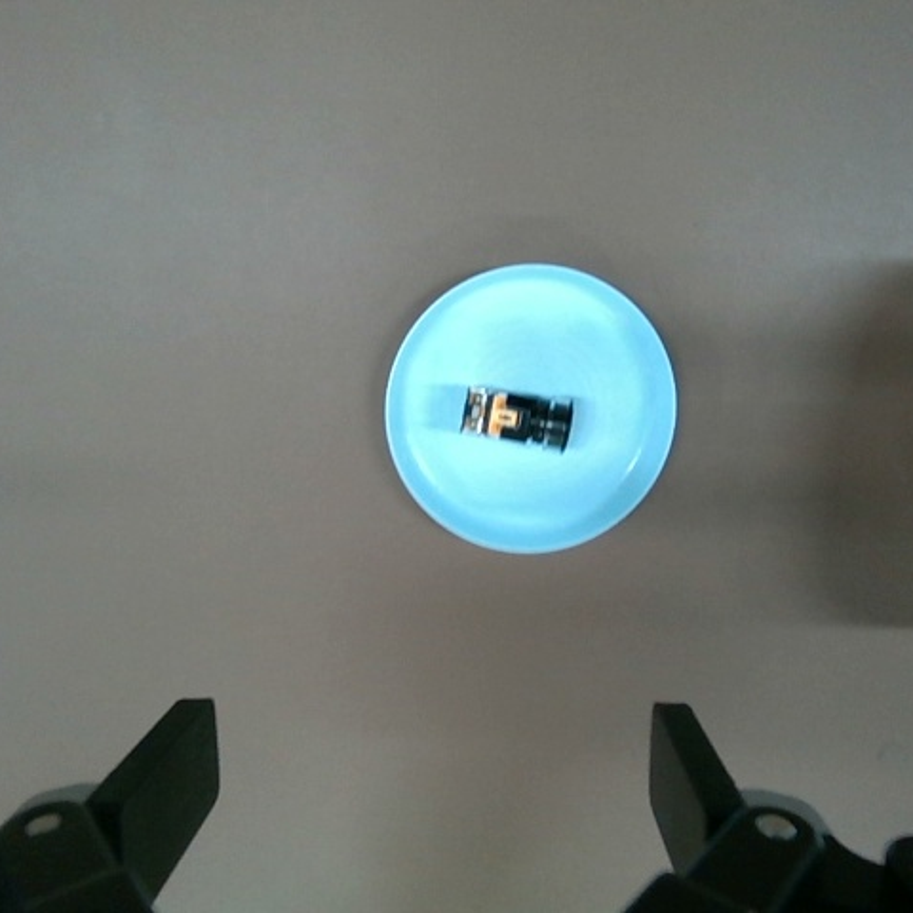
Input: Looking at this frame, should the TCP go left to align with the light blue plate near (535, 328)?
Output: no
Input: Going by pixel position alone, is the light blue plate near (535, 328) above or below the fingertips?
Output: above
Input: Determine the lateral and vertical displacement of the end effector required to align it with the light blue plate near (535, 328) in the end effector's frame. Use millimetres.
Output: right: 45, up: 122
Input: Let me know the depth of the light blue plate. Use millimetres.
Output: 473
